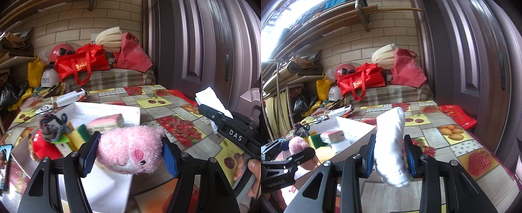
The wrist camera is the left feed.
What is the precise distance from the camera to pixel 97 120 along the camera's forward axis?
21.0 centimetres

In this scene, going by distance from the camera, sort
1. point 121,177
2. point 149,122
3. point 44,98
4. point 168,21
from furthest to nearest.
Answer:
point 168,21
point 44,98
point 149,122
point 121,177

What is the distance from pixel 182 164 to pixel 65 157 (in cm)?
9.0

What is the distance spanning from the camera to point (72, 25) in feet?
2.343

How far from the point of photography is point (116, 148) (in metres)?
0.083

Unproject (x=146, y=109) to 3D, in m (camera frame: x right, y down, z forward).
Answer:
(0.064, 0.013, 0.412)

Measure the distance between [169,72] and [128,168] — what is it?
0.958 m

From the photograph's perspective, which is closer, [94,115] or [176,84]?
[94,115]

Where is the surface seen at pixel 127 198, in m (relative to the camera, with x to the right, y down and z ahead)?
(-0.004, 0.133, 0.109)

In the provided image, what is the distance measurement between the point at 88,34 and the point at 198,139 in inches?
46.32

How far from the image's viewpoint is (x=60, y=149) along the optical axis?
5.70 inches

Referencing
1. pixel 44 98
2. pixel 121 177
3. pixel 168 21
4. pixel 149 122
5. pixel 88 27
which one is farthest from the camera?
pixel 88 27

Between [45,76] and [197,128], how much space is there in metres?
1.020

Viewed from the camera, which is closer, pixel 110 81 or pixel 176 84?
pixel 110 81

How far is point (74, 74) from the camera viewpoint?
2.104 ft

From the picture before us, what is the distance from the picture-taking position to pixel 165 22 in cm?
69.4

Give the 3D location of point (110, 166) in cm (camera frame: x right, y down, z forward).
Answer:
(-1.7, 5.3, 8.2)

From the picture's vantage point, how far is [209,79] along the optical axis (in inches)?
21.99

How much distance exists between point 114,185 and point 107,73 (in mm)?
720

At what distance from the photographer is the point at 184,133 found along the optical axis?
10.62 inches

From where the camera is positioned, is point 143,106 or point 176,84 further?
point 176,84

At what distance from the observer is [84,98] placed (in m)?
0.465

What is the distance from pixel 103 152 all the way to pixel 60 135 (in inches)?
4.51
